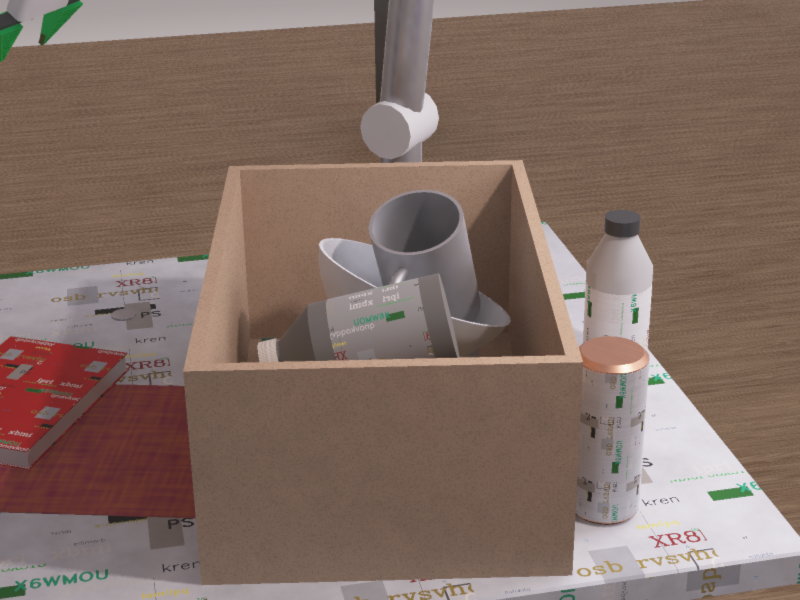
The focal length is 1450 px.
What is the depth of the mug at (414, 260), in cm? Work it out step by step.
Physical span: about 7.4 cm
Edges: (379, 268), (470, 250)
Span in the image = sqrt((470 - 379)^2 + (268 - 250)^2) = 93 px
Distance = focal length * physical span / span in the image = 1450 * 7.4 / 93 = 115.4 cm
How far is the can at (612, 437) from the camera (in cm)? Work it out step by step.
Physical span: about 14.0 cm
Edges: (611, 524), (614, 336)
Span in the image = sqrt((614 - 611)^2 + (524 - 336)^2) = 188 px
Distance = focal length * physical span / span in the image = 1450 * 14.0 / 188 = 108.0 cm
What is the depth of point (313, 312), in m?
1.033
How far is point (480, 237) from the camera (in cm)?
130.6
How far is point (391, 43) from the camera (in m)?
1.374
